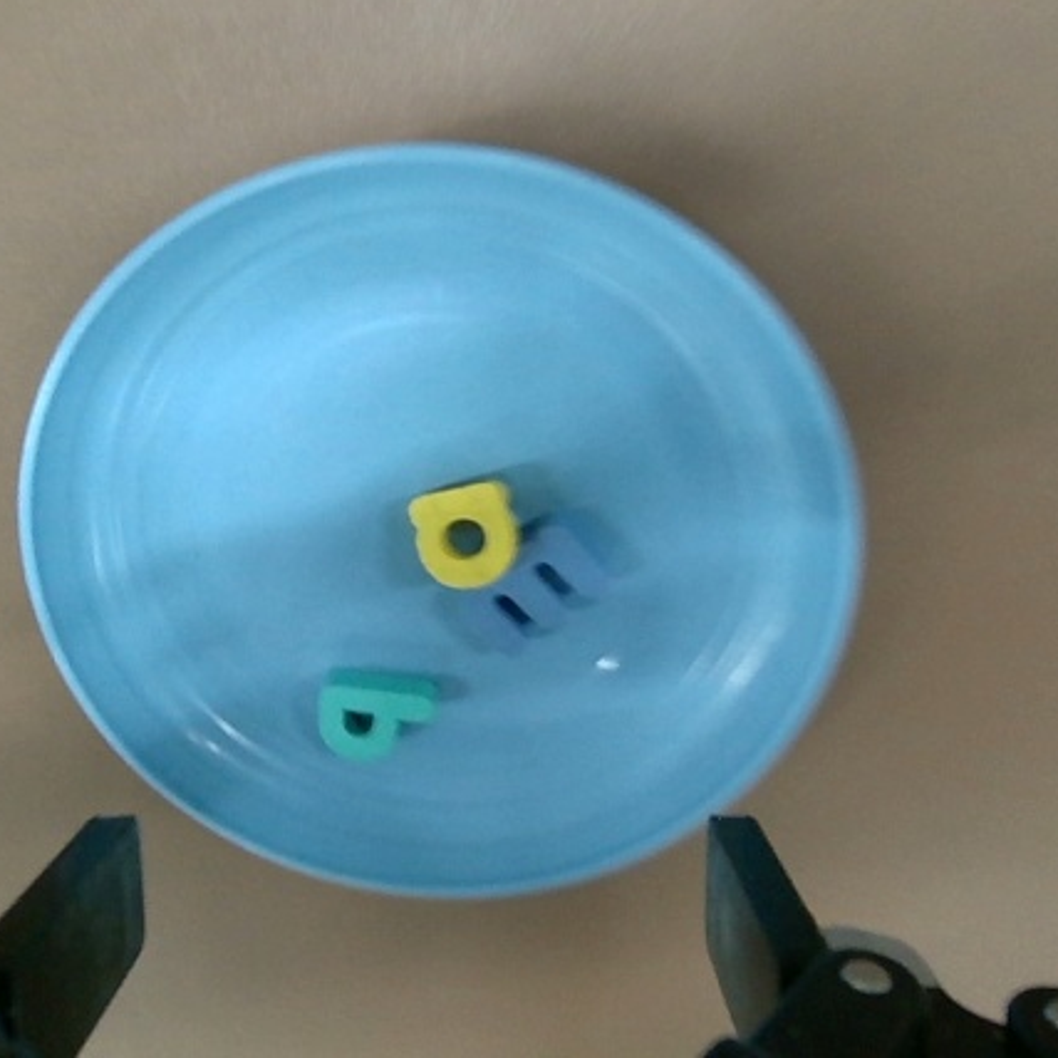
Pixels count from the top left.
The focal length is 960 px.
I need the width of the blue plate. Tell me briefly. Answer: 19.5 centimetres wide.
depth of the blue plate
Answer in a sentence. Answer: That's 22.8 centimetres.
